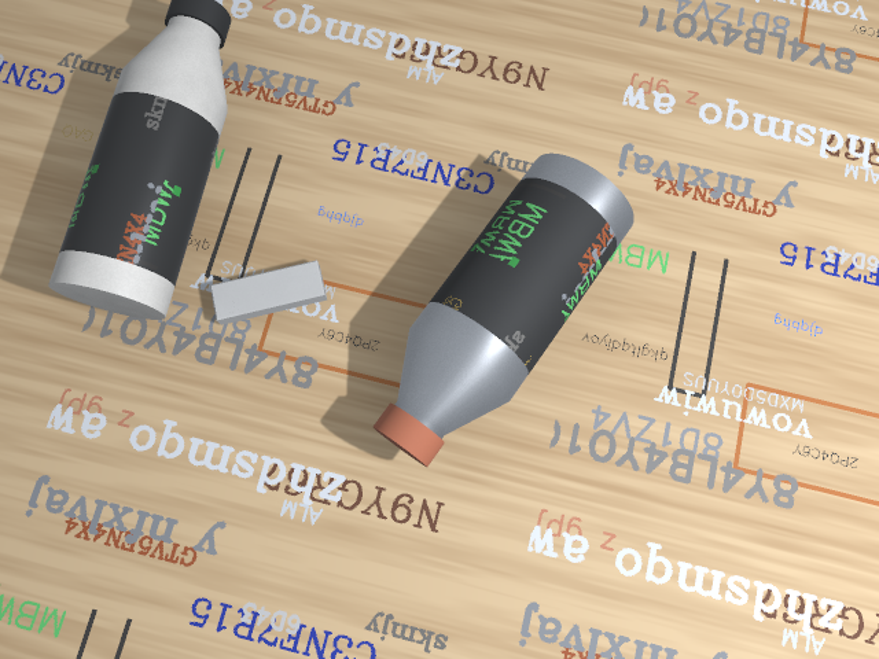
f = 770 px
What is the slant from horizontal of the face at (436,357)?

33°

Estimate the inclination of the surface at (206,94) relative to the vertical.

32°

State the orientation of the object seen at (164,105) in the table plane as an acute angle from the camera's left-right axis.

78°

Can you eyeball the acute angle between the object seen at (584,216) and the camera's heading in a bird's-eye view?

34°

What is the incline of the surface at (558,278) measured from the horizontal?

32°

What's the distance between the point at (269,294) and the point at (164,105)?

9.9 cm

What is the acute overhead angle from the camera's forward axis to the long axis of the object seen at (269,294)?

75°

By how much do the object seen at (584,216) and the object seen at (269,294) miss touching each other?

4.9 cm

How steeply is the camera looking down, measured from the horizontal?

76°

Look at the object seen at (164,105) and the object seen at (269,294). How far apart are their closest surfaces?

1.5 cm

